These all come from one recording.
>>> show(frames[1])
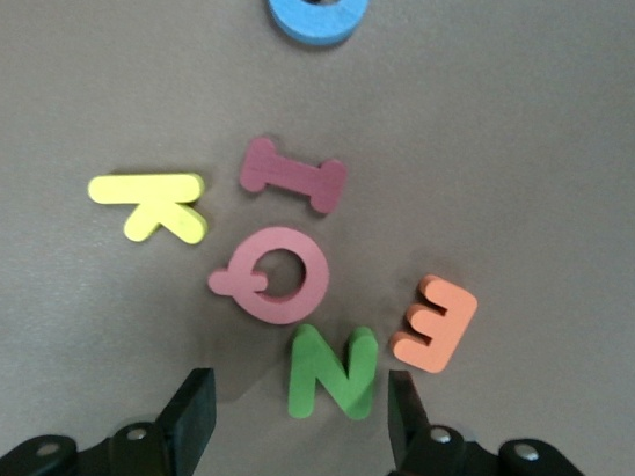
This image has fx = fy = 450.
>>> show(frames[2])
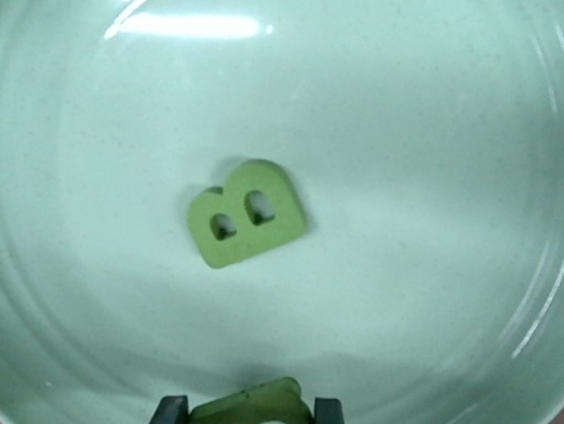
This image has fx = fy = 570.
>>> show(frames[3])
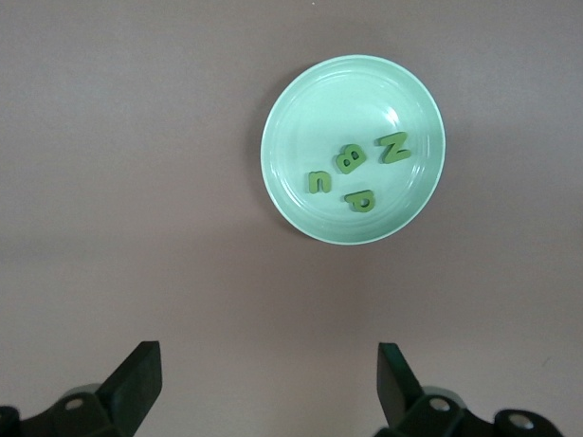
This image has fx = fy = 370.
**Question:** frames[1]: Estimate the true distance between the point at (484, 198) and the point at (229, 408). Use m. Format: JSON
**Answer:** {"answer_m": 0.118}

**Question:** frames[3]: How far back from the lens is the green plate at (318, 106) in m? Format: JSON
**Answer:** {"answer_m": 0.396}

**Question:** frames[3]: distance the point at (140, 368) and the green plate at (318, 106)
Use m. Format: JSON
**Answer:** {"answer_m": 0.329}

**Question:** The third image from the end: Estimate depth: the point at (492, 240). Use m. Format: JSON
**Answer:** {"answer_m": 0.159}

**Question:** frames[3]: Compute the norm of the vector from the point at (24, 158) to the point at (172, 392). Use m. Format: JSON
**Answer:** {"answer_m": 0.334}

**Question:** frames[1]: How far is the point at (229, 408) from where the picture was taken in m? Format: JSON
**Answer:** {"answer_m": 0.164}

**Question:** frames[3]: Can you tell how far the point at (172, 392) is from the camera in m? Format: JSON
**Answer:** {"answer_m": 0.481}

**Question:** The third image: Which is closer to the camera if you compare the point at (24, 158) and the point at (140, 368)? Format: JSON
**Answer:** {"answer": "point at (140, 368)"}

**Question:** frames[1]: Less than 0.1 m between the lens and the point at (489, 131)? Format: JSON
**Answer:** {"answer": false}

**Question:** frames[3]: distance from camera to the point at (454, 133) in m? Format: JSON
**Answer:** {"answer_m": 0.424}

